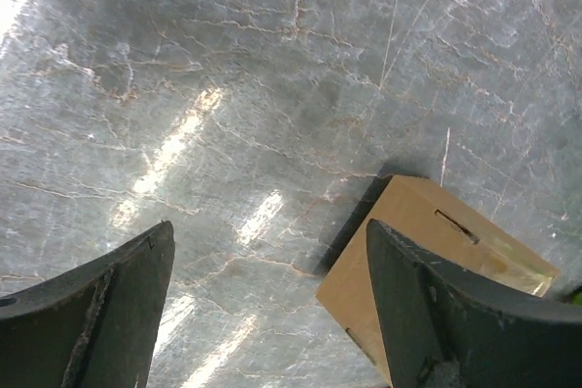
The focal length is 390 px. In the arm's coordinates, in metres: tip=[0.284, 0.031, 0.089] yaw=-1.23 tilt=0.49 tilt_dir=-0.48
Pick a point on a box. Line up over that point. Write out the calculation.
Box: pixel (412, 205)
Spot straight below the gripper: (215, 145)
Error right in the image ≈ 0.119 m
Error up in the image ≈ -0.050 m
Image right, in the arm's axes = (cos(yaw), sin(yaw)) = (cos(-1.23), sin(-1.23)) = (0.334, -0.942)
Image up, in the arm's axes = (-sin(yaw), cos(yaw)) = (0.942, 0.334)
Move = error right * image right + error up * image up = 0.119 * (0.334, -0.942) + (-0.050) * (0.942, 0.334) = (-0.007, -0.129) m
New position = tip + move = (0.284, 0.031) + (-0.007, -0.129) = (0.277, -0.098) m
Distance to move = sqrt((-0.007)^2 + (-0.129)^2) = 0.129 m
Lined up already (within 0.02 m)? 0.129 >= 0.02, so no
